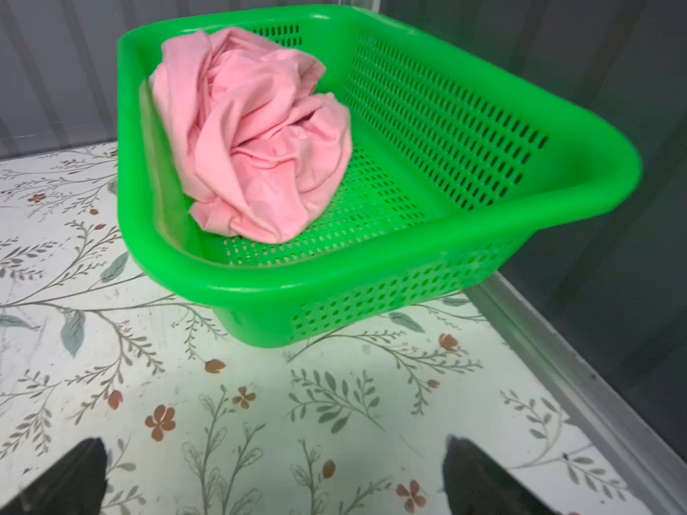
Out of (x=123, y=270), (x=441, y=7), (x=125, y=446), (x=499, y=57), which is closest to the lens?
(x=125, y=446)

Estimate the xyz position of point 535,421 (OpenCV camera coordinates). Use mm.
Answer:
(99, 81, 206)

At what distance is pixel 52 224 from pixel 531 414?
1.206ft

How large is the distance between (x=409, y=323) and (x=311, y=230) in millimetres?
103

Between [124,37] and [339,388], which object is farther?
[124,37]

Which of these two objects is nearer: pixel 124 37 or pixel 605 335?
pixel 605 335

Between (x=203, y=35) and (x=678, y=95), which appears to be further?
(x=203, y=35)

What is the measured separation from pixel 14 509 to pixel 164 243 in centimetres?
8.9

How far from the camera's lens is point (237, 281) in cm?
12.1

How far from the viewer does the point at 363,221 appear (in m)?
0.297

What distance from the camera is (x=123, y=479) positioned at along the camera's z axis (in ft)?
0.495

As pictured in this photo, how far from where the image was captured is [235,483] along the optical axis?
0.524 feet

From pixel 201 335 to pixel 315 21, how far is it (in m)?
0.355

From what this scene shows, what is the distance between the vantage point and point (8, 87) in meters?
0.312

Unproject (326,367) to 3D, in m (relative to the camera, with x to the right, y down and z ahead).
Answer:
(-0.012, 0.062, 0.207)

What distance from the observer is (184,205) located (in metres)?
0.232

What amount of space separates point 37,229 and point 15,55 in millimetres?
196

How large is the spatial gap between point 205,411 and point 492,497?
0.479 feet

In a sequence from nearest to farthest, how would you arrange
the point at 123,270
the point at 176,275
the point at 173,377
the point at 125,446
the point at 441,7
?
1. the point at 176,275
2. the point at 125,446
3. the point at 173,377
4. the point at 123,270
5. the point at 441,7

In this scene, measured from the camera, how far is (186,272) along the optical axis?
120 millimetres

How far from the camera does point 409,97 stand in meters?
0.337

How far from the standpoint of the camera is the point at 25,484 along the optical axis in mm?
141

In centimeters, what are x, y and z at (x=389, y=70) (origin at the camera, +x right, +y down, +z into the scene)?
(4.1, -17.1, 35.3)
